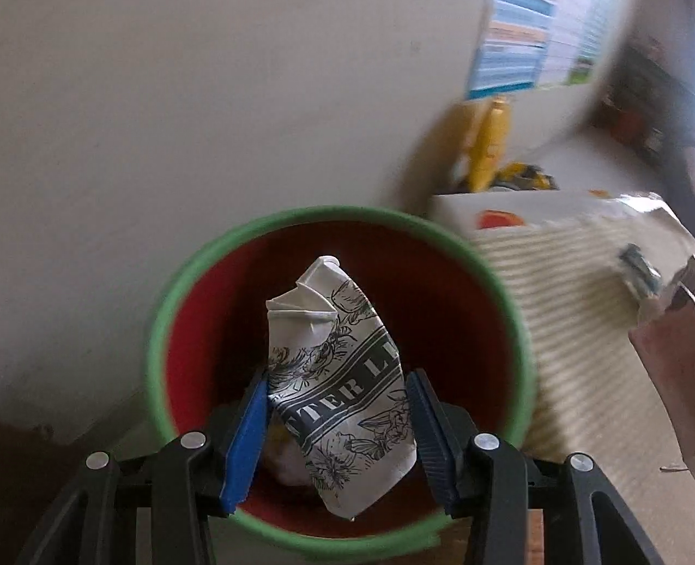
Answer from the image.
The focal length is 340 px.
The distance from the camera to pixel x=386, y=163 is 59 cm.
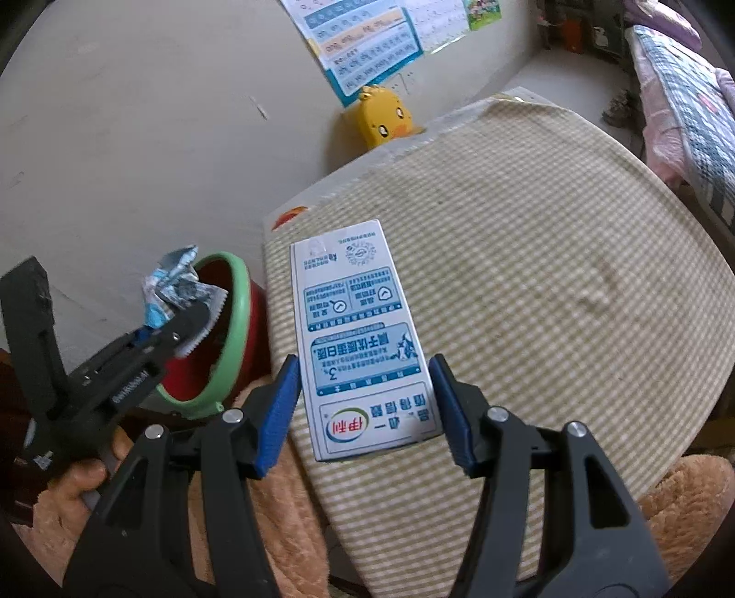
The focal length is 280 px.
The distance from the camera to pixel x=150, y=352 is 12 cm.
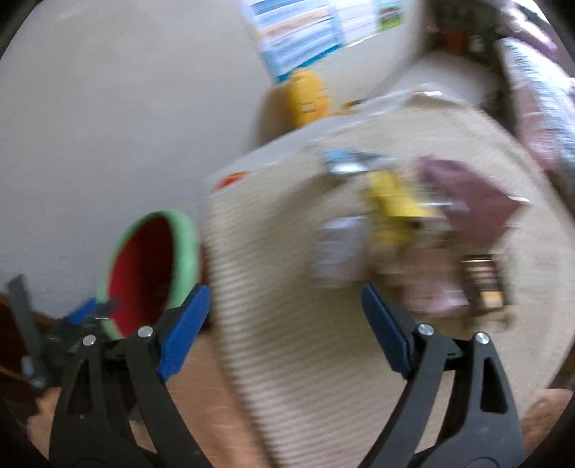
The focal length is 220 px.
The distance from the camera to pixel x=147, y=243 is 38 cm.
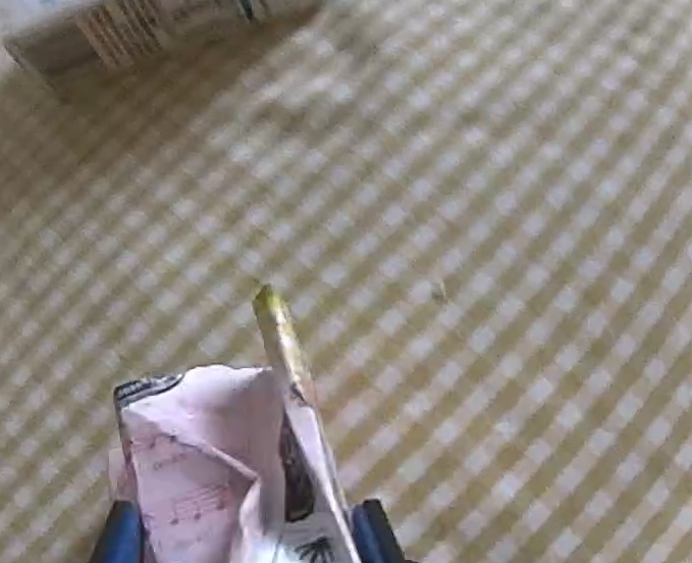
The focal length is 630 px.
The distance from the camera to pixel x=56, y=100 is 22 cm.
